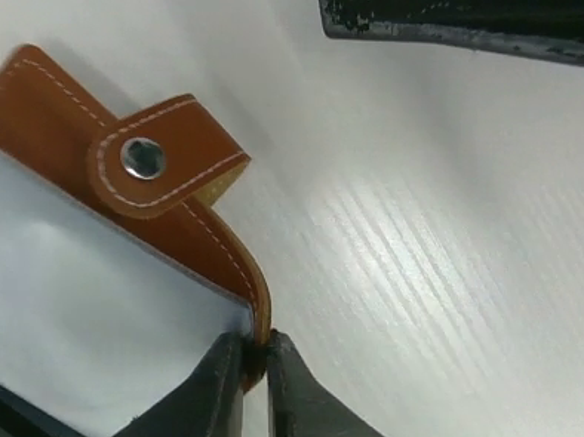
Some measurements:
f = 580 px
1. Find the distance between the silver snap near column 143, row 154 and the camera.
12.7 cm
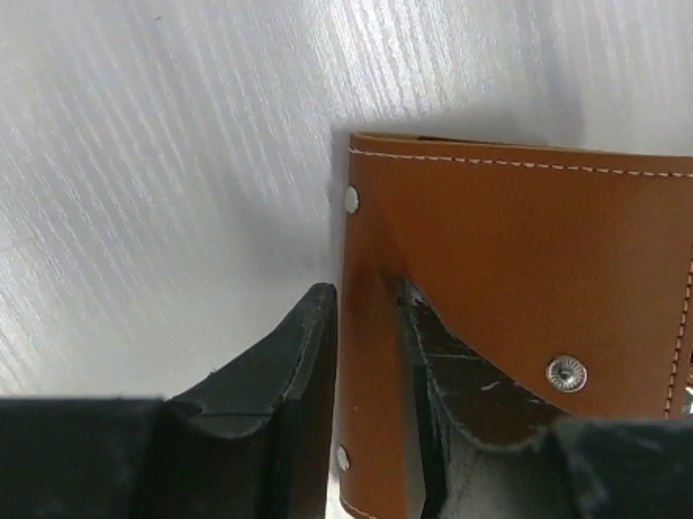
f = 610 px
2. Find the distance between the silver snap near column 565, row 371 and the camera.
14.1 cm
